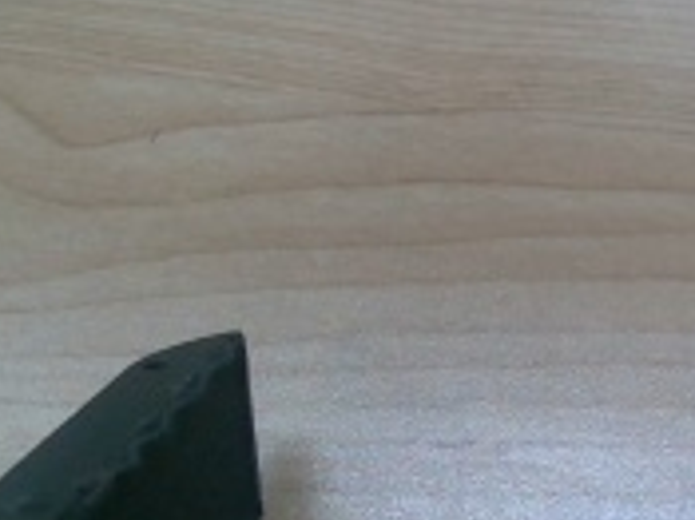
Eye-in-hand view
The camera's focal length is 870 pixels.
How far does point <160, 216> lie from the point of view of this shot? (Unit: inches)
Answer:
5.3 in.
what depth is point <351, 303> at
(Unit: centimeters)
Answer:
12.2 cm.
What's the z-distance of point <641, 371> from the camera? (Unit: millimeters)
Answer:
109 mm.
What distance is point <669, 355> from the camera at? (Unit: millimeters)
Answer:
110 mm.
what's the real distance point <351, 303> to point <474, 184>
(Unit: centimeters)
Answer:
2.6 cm.
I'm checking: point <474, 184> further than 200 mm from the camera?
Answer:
No.
